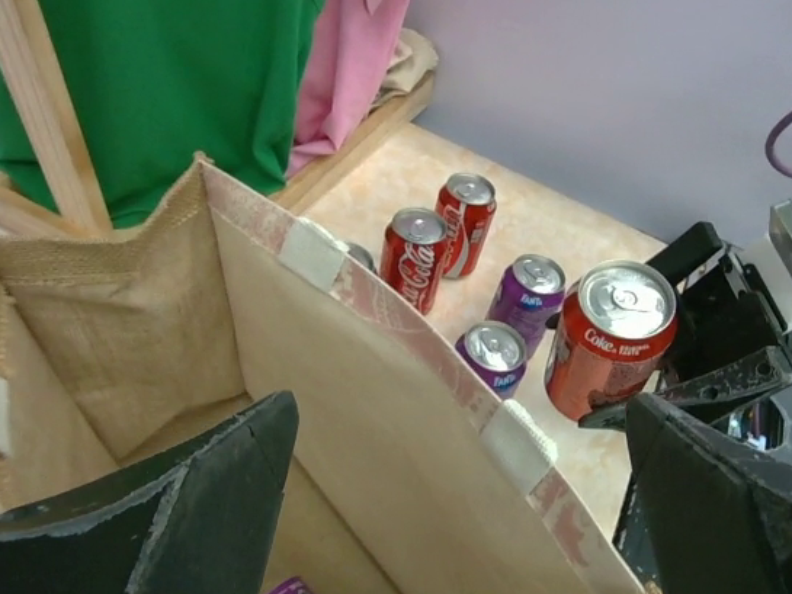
In the photo, does the canvas bag at pixel (x=436, y=526) appear to the left of the hand?
(A) No
(B) Yes
B
Compute the distance along the gripper's forward axis from the finger tips to the canvas bag at pixel (x=436, y=526).
(A) 9.1 centimetres
(B) 5.8 centimetres
(C) 14.2 centimetres
(D) 3.7 centimetres
B
How far laterally do the gripper fingers have to travel to be aligned with the purple can at pixel (x=490, y=347)?
(A) 2.4 centimetres right
(B) 2.4 centimetres left
A
Moving forward 80 centimetres along where it's aimed, does the hand stay short of the red can at pixel (x=416, y=246)?
(A) No
(B) Yes
A
What's the left-right separation from the fingertips to the red can at pixel (x=416, y=246)?
(A) 4.4 centimetres right
(B) 4.4 centimetres left
B
